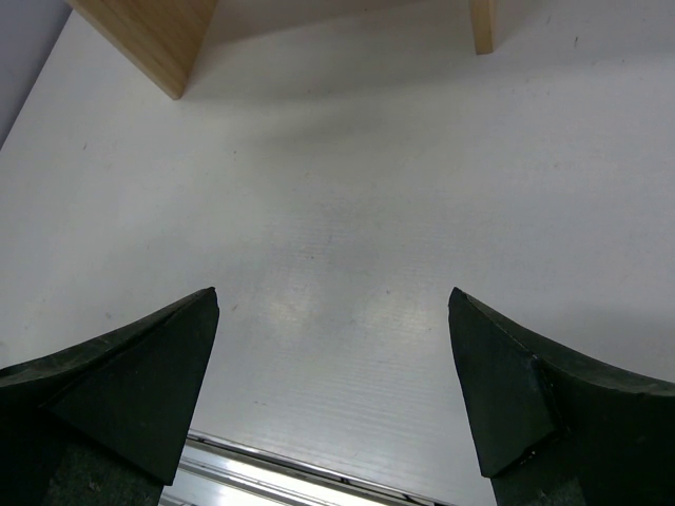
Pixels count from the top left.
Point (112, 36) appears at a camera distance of 44.5 centimeters.
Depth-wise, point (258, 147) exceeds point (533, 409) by 36.4 centimeters.
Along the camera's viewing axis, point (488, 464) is 10.6 centimeters out.
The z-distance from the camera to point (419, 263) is 32.9 centimeters.
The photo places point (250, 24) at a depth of 53.4 centimeters.
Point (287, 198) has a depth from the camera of 40.4 centimeters.
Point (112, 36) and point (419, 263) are 41.1 centimeters apart.
